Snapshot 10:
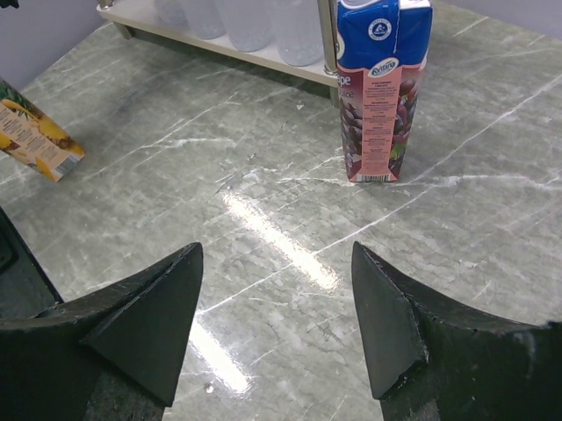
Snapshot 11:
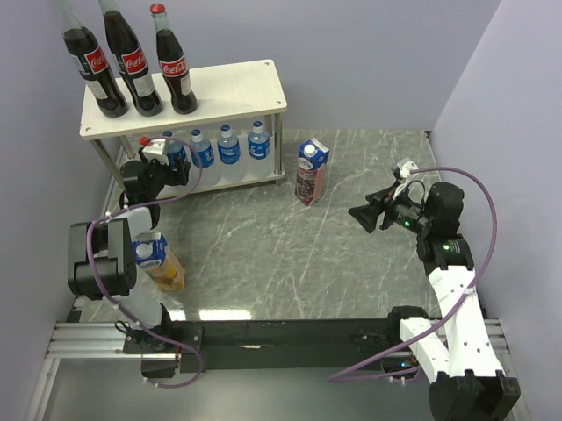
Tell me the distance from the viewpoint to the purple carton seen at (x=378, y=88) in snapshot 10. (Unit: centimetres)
~28.8 cm
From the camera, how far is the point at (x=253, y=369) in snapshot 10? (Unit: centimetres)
~36.7 cm
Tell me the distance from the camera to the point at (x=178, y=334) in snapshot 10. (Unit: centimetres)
~11.7 cm
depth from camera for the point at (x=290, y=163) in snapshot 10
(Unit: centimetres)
~46.9 cm
